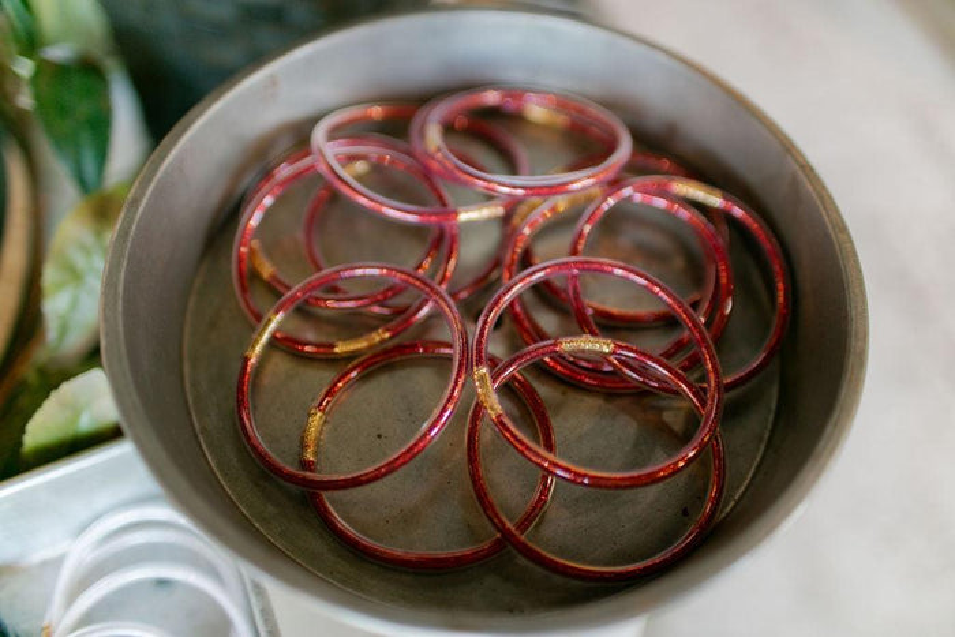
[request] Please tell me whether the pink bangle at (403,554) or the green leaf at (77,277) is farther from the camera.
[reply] The green leaf is deeper.
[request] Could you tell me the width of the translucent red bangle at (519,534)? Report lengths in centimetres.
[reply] Probably around 7.2cm.
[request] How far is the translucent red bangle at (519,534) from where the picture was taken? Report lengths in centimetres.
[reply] 35.1cm or so.
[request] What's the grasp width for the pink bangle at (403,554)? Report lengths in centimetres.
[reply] It's about 6.8cm across.
